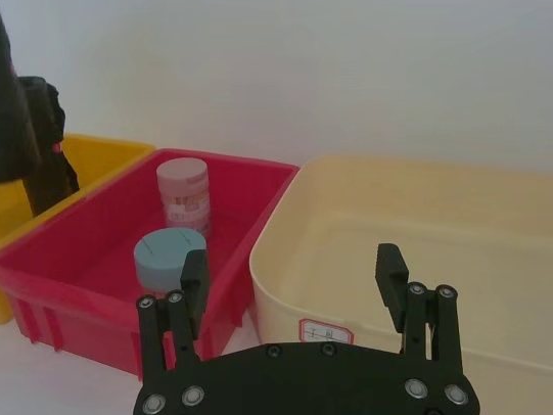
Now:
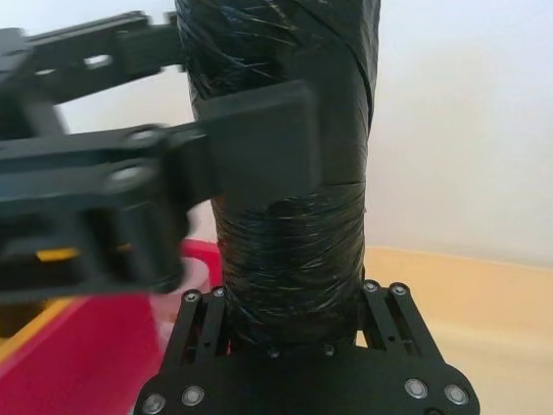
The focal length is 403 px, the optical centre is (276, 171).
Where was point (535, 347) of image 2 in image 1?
[485, 236]
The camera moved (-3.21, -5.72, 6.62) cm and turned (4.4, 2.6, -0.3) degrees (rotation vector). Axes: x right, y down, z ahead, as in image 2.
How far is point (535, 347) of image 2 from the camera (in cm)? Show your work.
Same point in image 1: (485, 236)
Lens distortion: small
Without the rotation = (485, 236) rotated by (-4.4, -2.6, 0.3) degrees = (465, 267)
Shift in y = 267 - 347 = -80 px
Pixels from centre = 267 - 171 = 96 px
Depth = (focal length * move down - pixels from centre * move ahead) / shift = (403 * (-5.72) - 96 * 6.62) / (-80) = (-2305.16 - 635.52) / (-80) = -2940.68 / (-80) = 36.8 cm
